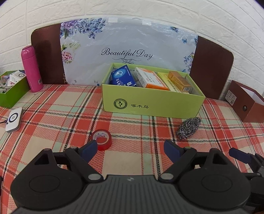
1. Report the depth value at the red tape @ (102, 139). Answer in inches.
10.3 inches
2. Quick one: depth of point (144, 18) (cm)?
31.6 centimetres
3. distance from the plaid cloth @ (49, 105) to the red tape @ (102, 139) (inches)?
8.9 inches
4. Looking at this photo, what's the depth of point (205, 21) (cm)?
29.2 centimetres
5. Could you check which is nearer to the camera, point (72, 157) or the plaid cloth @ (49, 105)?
point (72, 157)
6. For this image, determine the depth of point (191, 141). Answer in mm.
287 millimetres
